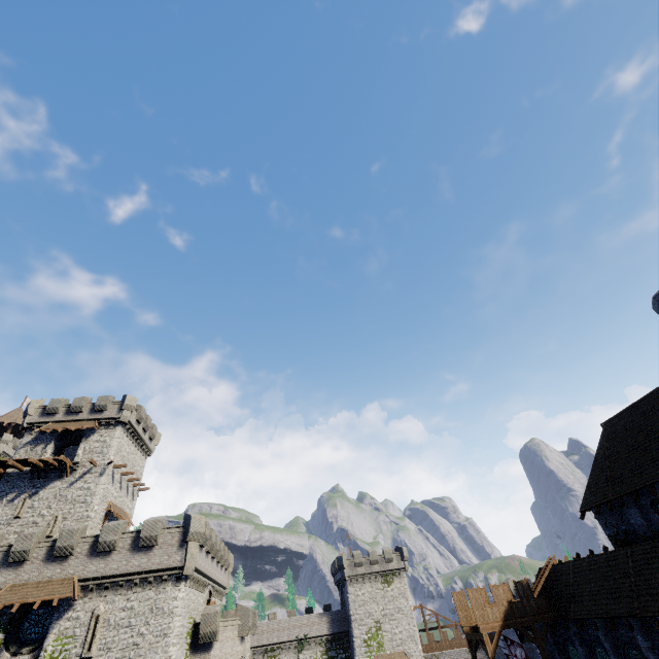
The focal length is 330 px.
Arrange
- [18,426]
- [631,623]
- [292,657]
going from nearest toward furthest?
1. [631,623]
2. [292,657]
3. [18,426]

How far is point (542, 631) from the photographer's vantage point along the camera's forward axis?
2369cm

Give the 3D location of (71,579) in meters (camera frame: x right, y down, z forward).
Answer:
(-18.93, 18.33, 24.19)

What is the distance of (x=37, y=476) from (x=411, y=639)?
53538mm

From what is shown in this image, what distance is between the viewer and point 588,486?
26359mm

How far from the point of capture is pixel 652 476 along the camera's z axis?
21156mm

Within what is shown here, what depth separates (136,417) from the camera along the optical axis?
134 ft

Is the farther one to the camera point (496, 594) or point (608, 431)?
point (608, 431)

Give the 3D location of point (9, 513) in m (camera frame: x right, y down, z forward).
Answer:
(-30.50, 17.54, 31.44)

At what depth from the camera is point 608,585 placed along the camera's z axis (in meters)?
21.9

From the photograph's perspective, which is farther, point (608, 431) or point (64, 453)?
point (64, 453)

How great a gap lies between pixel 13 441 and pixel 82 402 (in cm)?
4675

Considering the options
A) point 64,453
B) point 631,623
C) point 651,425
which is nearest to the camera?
point 631,623

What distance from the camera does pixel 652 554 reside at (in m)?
19.8

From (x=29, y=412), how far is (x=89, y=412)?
613 cm

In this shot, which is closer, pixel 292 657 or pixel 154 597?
pixel 154 597

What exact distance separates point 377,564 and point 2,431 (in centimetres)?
8024

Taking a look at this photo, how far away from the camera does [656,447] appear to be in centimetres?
2172

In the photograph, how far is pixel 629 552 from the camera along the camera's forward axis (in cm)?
2131

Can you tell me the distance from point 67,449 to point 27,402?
159 ft

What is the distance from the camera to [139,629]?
23.1 m

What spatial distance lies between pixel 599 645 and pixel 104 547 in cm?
3591

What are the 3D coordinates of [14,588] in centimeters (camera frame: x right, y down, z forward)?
(-2242, 1846, 2348)
